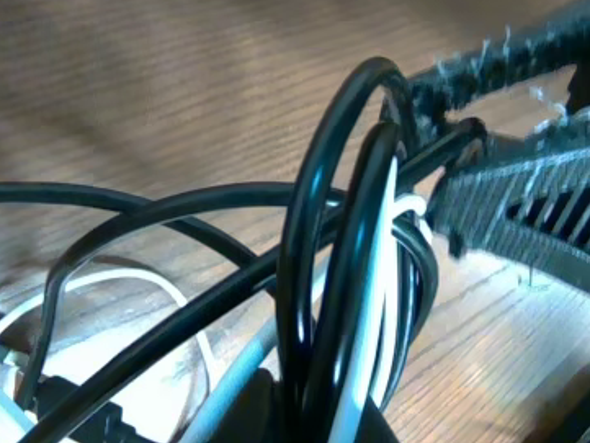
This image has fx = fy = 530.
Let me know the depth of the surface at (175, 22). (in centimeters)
Approximately 20.9 centimeters
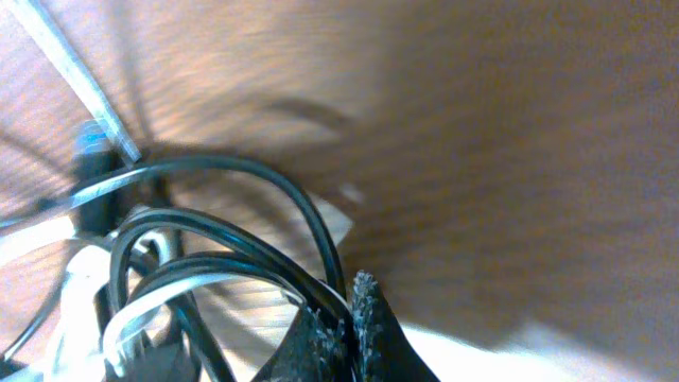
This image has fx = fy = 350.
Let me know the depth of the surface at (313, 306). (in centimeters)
Approximately 8.2 centimeters
